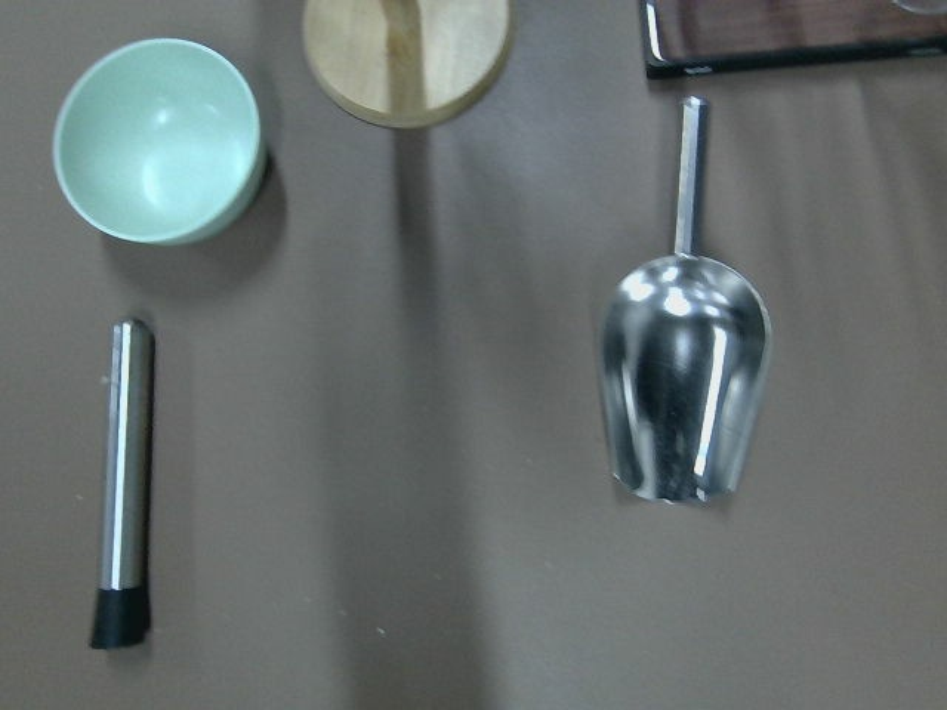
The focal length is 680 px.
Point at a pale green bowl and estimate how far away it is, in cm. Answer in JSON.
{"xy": [159, 156], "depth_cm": 48.0}
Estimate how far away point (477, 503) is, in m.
0.436
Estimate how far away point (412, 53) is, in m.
0.472
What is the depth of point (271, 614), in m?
0.437
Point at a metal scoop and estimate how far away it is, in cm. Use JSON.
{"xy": [685, 333], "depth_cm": 40.1}
